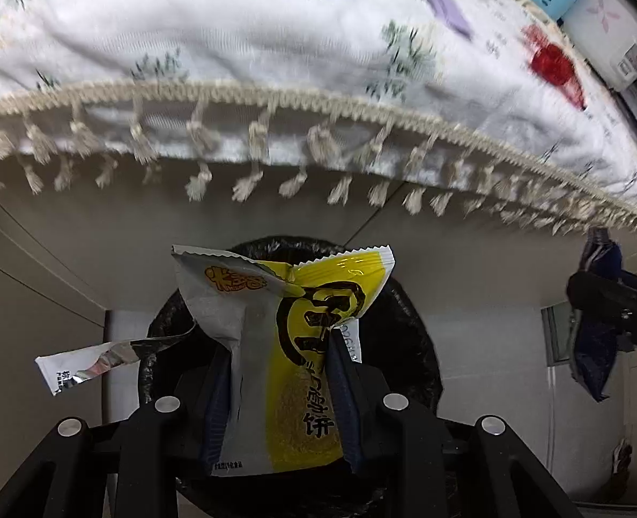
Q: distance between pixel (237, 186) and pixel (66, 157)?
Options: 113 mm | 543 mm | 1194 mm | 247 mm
113 mm
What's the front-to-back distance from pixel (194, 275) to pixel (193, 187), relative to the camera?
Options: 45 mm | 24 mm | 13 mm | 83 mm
83 mm
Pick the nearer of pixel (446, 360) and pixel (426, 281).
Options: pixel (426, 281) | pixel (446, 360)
pixel (426, 281)
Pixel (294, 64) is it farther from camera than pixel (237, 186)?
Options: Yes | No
No
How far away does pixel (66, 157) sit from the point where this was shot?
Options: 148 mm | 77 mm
148 mm
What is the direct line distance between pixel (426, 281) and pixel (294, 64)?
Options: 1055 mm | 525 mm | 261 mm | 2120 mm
525 mm
